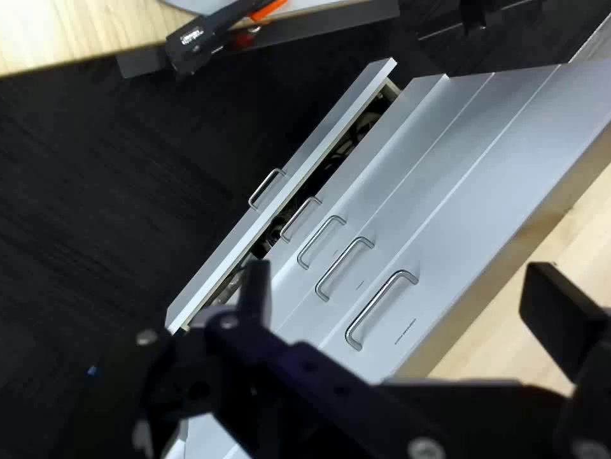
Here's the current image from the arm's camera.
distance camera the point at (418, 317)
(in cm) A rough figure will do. The estimated depth of the point at (418, 317) from the camera is 50 cm.
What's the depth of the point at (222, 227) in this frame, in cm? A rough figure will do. The point at (222, 227) lies at roughly 126 cm from the camera.
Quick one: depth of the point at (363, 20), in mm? The z-distance from the camera to the point at (363, 20) is 1136 mm.
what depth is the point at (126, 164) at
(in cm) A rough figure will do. From the lens, the point at (126, 164) is about 117 cm away.
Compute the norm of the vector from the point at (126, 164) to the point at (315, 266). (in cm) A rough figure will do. The real-world distance between the point at (126, 164) and the point at (315, 266) is approximately 64 cm.
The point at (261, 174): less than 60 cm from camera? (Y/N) N.
